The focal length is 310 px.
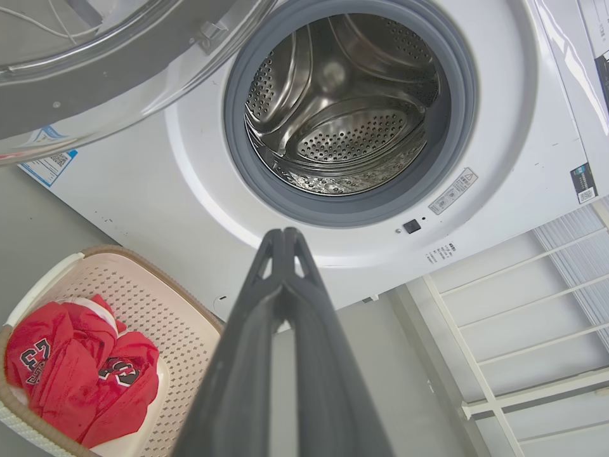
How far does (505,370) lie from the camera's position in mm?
1719

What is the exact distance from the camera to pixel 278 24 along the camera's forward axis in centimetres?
36.8

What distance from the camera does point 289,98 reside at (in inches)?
30.40

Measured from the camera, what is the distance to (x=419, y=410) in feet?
4.649

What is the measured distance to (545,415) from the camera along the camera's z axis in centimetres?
161.7

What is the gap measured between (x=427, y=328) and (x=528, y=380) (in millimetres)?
539

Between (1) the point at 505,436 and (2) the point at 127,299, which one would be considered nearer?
(2) the point at 127,299

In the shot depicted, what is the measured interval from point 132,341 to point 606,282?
2039 mm

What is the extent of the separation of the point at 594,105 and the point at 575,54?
0.076 meters

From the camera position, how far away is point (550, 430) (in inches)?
63.03

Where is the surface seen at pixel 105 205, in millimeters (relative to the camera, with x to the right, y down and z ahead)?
(-346, -40, 520)

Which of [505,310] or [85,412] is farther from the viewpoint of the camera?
[505,310]

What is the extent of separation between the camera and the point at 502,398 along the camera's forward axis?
1.703 meters

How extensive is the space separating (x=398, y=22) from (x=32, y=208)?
2.069ft

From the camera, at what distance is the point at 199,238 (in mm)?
553

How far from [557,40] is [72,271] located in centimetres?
66.5

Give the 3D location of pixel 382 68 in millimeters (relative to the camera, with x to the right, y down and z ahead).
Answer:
(180, -371, 716)

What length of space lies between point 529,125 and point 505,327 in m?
1.681

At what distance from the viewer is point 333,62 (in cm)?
72.7

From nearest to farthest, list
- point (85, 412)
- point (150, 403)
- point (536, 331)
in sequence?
point (85, 412) → point (150, 403) → point (536, 331)

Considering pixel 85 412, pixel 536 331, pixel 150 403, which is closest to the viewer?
pixel 85 412

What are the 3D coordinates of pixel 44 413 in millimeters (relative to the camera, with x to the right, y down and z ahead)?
(-302, 216, 340)

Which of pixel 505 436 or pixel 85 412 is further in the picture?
pixel 505 436
